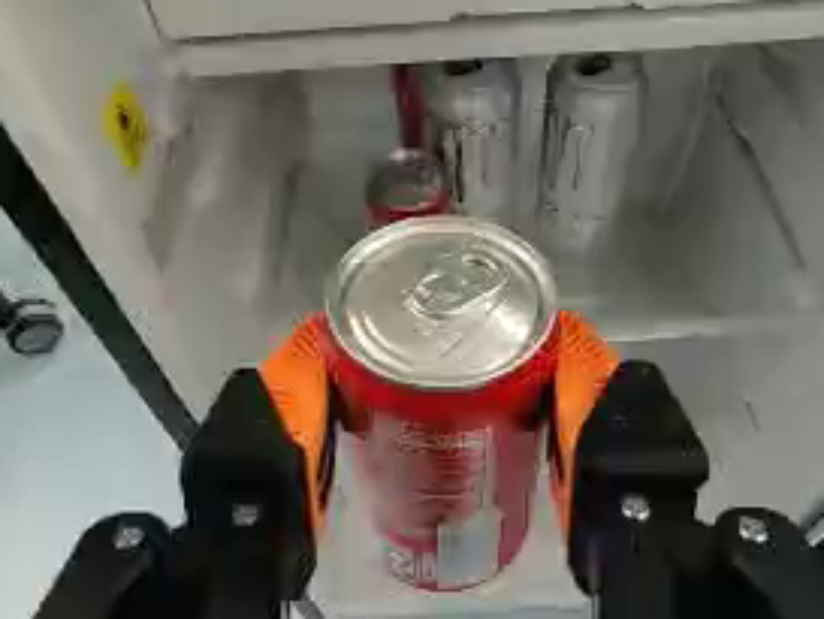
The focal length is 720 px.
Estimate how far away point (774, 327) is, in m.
0.501
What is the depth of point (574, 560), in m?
0.139
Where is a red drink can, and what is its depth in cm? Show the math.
Position in the image: (408, 182)
Edges: (367, 191), (445, 178)
Apparent size = sqrt((445 - 367)^2 + (191 - 178)^2) = 79 px
Actual size: about 5.0 cm
Distance from the camera = focal length * actual size / apparent size = 720 * 5.0 / 79 = 45.6 cm
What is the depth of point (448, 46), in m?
0.316
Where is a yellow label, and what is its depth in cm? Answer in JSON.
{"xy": [128, 131], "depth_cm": 28.9}
